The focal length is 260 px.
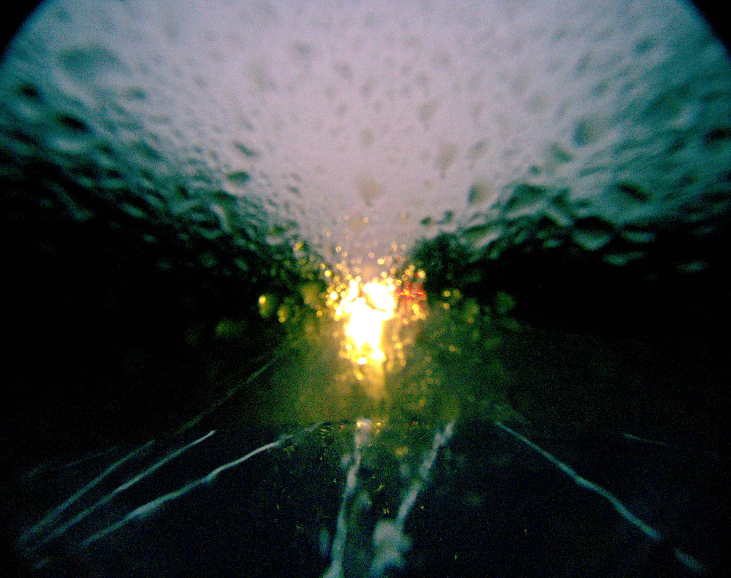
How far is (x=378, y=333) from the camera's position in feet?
31.2

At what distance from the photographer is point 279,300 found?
842 inches

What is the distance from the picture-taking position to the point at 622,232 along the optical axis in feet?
36.7

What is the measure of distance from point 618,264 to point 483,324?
248 inches

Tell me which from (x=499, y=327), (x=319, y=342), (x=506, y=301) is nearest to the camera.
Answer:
(x=319, y=342)

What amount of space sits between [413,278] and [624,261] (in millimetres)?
47755

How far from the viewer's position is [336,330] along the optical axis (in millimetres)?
10354

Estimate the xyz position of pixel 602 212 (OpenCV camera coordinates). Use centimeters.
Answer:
(1653, -559, 1802)

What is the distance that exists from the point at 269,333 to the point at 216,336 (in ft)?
10.3

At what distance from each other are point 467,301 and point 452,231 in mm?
24538

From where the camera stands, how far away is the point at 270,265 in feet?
97.1

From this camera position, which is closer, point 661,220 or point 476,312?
point 661,220

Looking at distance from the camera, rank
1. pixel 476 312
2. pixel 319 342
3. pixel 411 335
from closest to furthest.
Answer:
pixel 319 342 → pixel 411 335 → pixel 476 312

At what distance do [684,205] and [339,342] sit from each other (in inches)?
534

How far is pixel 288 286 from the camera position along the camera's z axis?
23143mm

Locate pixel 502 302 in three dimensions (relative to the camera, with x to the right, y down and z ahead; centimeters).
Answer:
(943, 71, 1782)

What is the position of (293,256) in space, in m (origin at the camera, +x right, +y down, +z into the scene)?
(-11.83, -5.75, 41.39)

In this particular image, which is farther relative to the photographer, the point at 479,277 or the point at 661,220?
the point at 479,277

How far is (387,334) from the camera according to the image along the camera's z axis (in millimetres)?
9119

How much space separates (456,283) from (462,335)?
22402 millimetres

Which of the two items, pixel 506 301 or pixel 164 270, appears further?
pixel 506 301

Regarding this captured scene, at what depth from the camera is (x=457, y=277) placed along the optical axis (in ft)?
92.7

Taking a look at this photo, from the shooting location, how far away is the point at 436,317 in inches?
531
